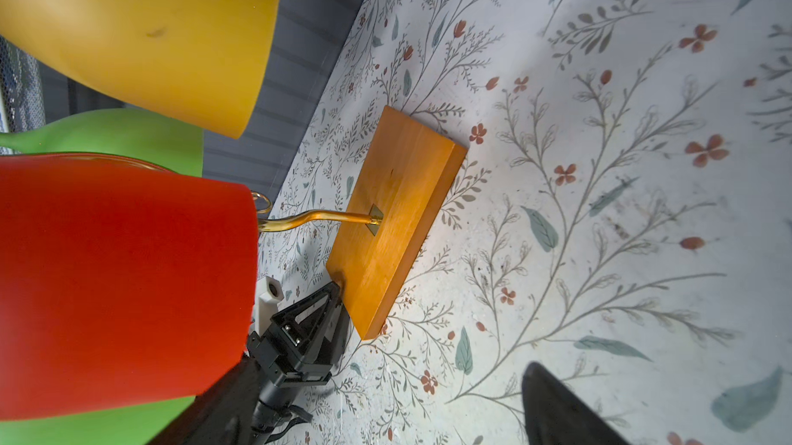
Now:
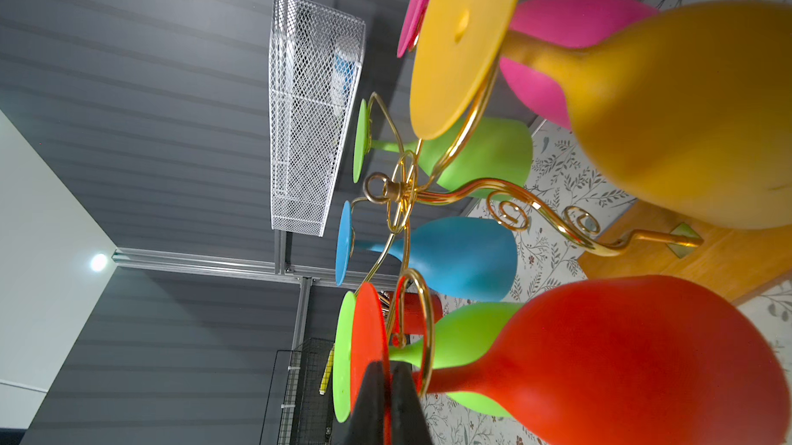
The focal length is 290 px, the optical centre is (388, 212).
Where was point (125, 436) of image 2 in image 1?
out of view
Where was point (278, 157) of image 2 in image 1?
out of view
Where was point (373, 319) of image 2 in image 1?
moved
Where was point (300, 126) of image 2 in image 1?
out of view
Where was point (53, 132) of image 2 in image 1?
out of view
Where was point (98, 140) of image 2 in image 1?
out of view
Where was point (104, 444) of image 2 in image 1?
out of view
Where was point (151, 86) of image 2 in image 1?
out of view
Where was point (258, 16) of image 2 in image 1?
out of view
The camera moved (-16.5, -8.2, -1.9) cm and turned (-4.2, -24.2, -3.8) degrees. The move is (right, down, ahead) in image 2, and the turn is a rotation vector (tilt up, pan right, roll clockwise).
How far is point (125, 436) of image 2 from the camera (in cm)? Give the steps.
In image 1: out of view, so can't triangulate
Estimated depth ≈ 68.6 cm
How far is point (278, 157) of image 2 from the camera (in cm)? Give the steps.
In image 1: out of view, so can't triangulate
Estimated depth ≈ 44.4 cm
